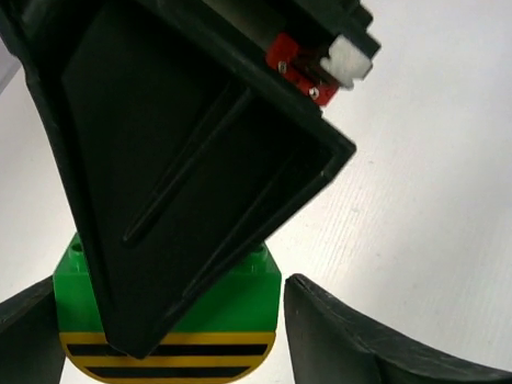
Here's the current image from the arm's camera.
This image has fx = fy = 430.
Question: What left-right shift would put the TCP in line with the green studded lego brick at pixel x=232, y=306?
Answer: 1.7 centimeters to the right

